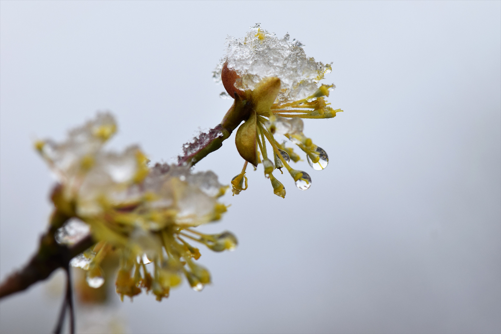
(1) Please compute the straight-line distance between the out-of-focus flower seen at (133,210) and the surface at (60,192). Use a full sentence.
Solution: The vector from the out-of-focus flower seen at (133,210) to the surface at (60,192) has a length of 0.9 centimeters.
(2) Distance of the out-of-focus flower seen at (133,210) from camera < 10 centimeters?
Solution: yes
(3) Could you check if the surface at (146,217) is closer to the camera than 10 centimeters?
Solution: yes
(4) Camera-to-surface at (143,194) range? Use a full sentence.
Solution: The range from the camera to the surface at (143,194) is 7.0 centimeters.
